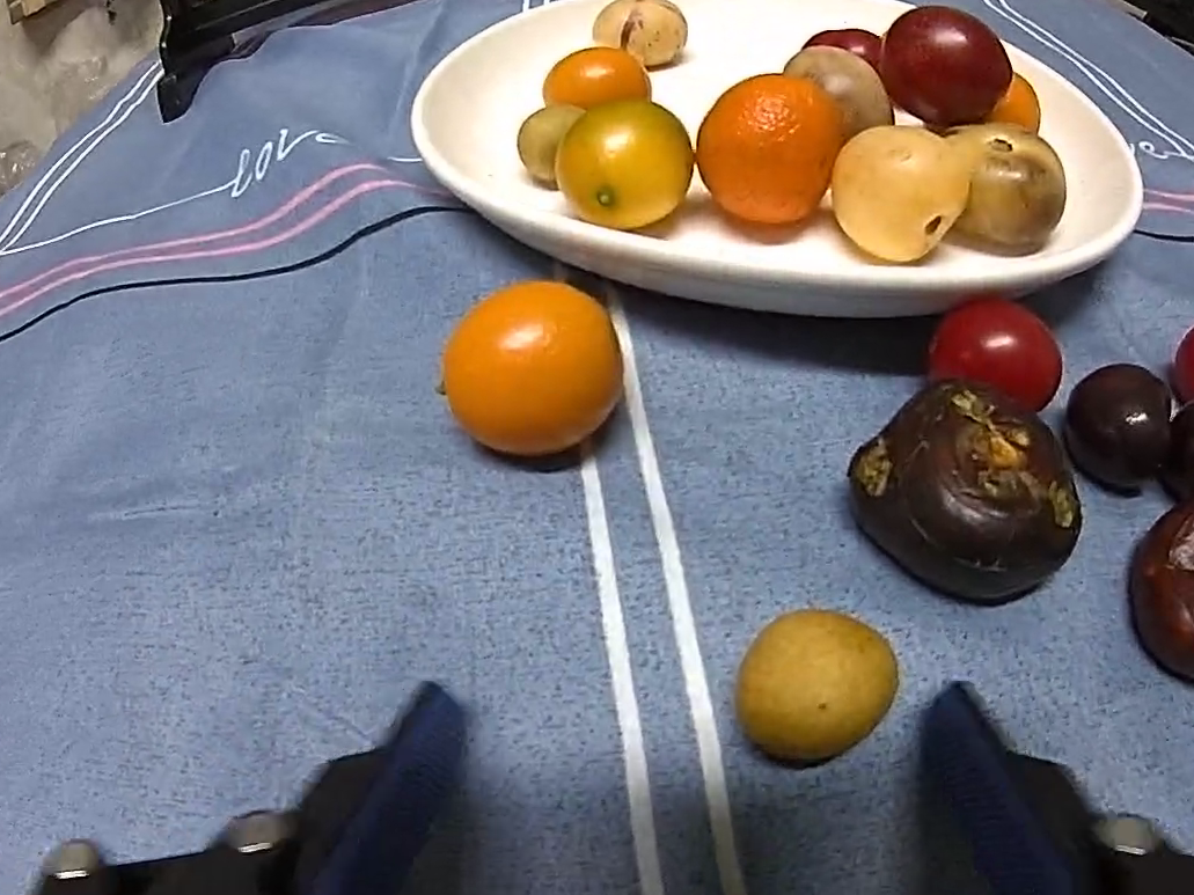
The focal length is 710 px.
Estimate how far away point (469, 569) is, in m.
0.140
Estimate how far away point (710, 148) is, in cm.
17.4
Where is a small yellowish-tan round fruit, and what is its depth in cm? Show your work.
Position in the image: (817, 683)
Edge pixels: (761, 752), (863, 621)
Size in pixels = sqrt((863 - 761)^2 + (752 - 621)^2) = 166 px
Physical size: about 2.7 cm
Depth = focal length * physical size / size in pixels = 710 * 2.7 / 166 = 11.5 cm
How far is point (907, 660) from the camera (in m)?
0.128
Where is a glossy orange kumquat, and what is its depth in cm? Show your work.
Position in the image: (530, 367)
Edge pixels: (443, 393), (618, 347)
Size in pixels = sqrt((618 - 443)^2 + (393 - 347)^2) = 181 px
Physical size: about 3.7 cm
Depth = focal length * physical size / size in pixels = 710 * 3.7 / 181 = 14.5 cm
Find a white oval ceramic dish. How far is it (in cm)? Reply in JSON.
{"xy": [773, 273], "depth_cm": 14.4}
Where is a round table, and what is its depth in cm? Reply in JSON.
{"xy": [111, 574], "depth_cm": 13.2}
